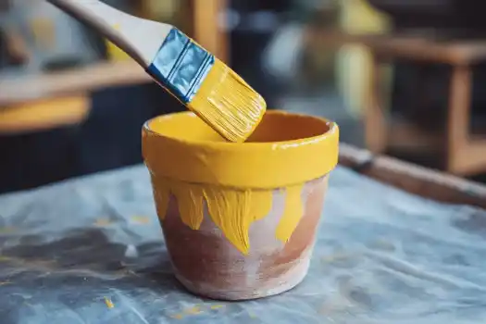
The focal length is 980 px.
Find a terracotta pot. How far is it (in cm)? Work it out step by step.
Location: (241, 201)
Edges: (183, 284), (296, 116)
Size in pixels = √((296 − 183)² + (284 − 116)²) = 202 px
True size ≈ 12.4 cm
Depth = focal length × true size / size in pixels = 980 × 12.4 / 202 = 60.2 cm
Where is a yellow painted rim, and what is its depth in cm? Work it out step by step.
Location: (243, 160)
Edges: (143, 151), (337, 151)
Size in pixels = 337 − 143 = 194 px
True size ≈ 11.7 cm
Depth = focal length × true size / size in pixels = 980 × 11.7 / 194 = 59.1 cm
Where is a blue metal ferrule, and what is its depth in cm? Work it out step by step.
Location: (180, 66)
Edges: (174, 28), (187, 103)
Size in pixels = √((187 − 174)² + (103 − 28)²) = 76 px
True size ≈ 4.6 cm
Depth = focal length × true size / size in pixels = 980 × 4.6 / 76 = 59.3 cm
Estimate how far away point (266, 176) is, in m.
0.59
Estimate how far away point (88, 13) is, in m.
0.57
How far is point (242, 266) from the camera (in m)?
0.60
